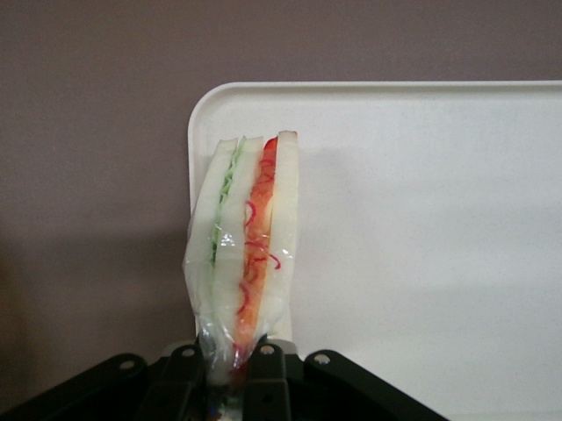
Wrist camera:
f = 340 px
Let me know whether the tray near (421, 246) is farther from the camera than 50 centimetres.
No.
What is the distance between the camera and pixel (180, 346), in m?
0.111
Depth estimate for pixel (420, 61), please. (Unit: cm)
24.3
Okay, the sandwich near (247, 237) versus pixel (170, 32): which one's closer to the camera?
sandwich near (247, 237)
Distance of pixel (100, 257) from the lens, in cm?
25.0
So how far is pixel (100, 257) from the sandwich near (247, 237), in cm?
16.7
